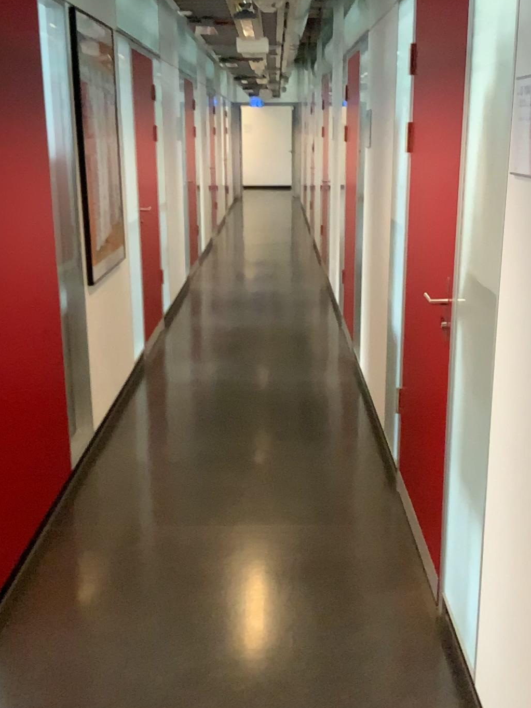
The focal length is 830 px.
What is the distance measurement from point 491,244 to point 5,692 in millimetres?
1881

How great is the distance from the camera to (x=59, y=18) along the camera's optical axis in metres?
3.59

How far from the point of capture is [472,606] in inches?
92.7

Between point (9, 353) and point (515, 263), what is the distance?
71.3 inches

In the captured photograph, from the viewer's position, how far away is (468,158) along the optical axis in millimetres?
2339

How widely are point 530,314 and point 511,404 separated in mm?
243

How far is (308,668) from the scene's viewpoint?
2551mm

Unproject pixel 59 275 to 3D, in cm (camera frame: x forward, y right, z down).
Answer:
(364, -90, -34)

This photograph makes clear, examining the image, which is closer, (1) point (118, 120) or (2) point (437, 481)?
(2) point (437, 481)

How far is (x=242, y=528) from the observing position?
345 cm

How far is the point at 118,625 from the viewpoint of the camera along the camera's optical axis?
278 cm

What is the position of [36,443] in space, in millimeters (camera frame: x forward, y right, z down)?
(3342, -912, 354)

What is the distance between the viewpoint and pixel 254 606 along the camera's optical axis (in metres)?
2.88

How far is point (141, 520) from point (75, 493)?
1.43 ft

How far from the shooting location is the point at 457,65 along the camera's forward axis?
2.90 metres

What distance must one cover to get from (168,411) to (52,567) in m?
1.76

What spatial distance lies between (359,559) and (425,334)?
2.96 feet

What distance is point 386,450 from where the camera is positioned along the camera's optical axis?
12.8 ft

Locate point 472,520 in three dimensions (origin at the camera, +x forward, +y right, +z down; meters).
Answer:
(2.39, 0.59, 0.48)
